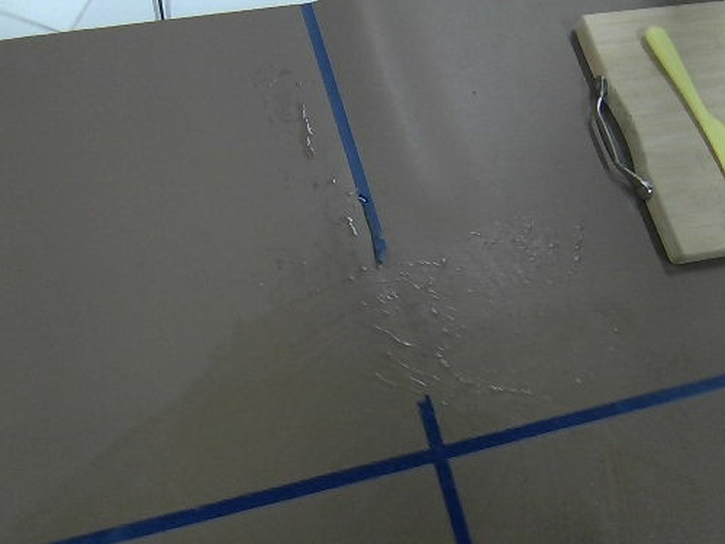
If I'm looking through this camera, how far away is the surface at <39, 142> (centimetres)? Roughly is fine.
Approx. 51 cm.
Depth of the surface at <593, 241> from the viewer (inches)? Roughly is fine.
Approx. 22 in.
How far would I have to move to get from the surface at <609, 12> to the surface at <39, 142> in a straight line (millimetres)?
Approx. 497 mm.
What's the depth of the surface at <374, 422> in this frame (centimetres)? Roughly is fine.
Approx. 47 cm.
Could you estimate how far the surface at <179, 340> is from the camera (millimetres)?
Approx. 466 mm.
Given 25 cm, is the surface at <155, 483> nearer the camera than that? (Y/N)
N.
